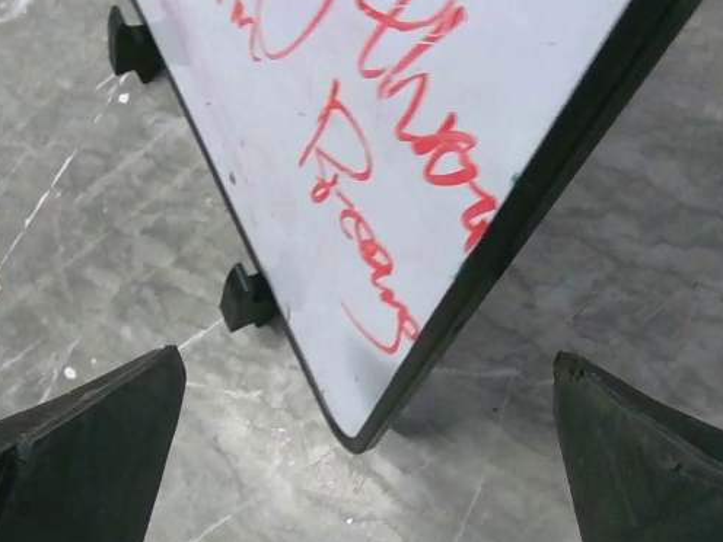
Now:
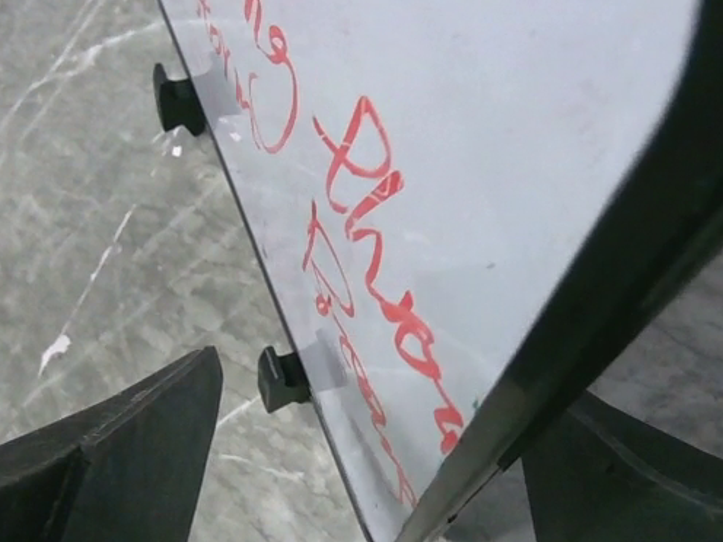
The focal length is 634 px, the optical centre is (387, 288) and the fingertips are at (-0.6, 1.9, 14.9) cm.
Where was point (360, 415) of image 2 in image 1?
[353, 286]
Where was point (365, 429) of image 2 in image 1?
[355, 298]
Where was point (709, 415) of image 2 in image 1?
[624, 309]
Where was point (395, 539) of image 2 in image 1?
[376, 404]
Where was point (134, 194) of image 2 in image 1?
[76, 140]
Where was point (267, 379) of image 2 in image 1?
[234, 295]
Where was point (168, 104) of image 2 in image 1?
[123, 47]
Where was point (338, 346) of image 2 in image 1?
[337, 224]
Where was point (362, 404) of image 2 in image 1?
[360, 269]
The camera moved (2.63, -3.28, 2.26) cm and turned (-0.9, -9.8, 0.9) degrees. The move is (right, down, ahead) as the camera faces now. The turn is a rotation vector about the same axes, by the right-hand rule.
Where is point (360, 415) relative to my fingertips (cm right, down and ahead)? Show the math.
Match in image 1: (353, 286)
Lens distortion: small
Corrected for the turn = (353, 286) rotated by (0.9, 9.8, -0.9) degrees = (462, 276)
Parallax in y = 276 − 415 = -139 px
Pixels from centre = 276 − 288 = -12 px
Depth = (focal length × move down − pixels from centre × move ahead) / parallax = (634 × (-3.28) − (-12) × 2.26) / (-139) = (-2079.52 − (-27.12)) / (-139) = -2052.4 / (-139) = 14.8 cm
Right of the camera = (x − centre x) × depth / focal length = (360 − 387) × 14.8 / 634 = -0.6 cm
Down from the camera = (y − centre y) × depth / focal length = (415 − 288) × 14.8 / 634 = 3.0 cm
Offset = (right, down, depth) − fingertips = (-0.6, 3.0, 14.8) − (-0.6, 1.9, 14.9) = (0.0, 1.1, -0.1) cm
Between the fingers? yes
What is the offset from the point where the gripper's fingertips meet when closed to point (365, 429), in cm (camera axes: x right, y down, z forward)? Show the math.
Match in image 1: (355, 298)
Lens distortion: small
Corrected for the turn = (355, 298) rotated by (0.9, 9.8, -0.9) degrees = (464, 288)
Parallax in y = 288 − 429 = -141 px
Pixels from centre = 288 − 288 = 0 px
Depth = (focal length × move down − pixels from centre × move ahead) / parallax = (634 × (-3.28) − 0 × 2.26) / (-141) = (-2079.52 − 0) / (-141) = -2079.52 / (-141) = 14.7 cm
Right of the camera = (x − centre x) × depth / focal length = (365 − 387) × 14.7 / 634 = -0.5 cm
Down from the camera = (y − centre y) × depth / focal length = (429 − 288) × 14.7 / 634 = 3.3 cm
Offset = (right, down, depth) − fingertips = (-0.5, 3.3, 14.7) − (-0.6, 1.9, 14.9) = (0.1, 1.4, -0.2) cm
Between the fingers? yes
